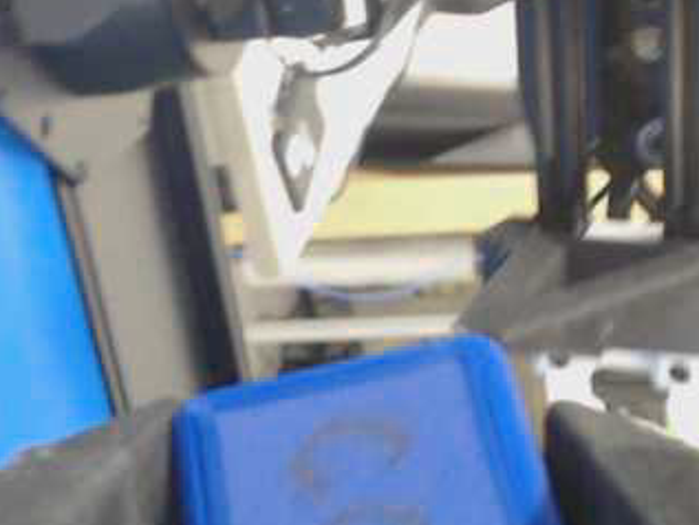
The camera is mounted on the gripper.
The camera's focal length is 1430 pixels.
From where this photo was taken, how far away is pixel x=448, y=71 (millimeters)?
2486 mm.
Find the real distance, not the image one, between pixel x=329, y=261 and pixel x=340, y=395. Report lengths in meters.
That's roughly 2.502 m.
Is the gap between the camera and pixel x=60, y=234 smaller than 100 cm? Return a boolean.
true
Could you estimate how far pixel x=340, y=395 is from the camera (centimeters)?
Close to 14.6 cm.
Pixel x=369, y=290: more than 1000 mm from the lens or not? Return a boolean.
true
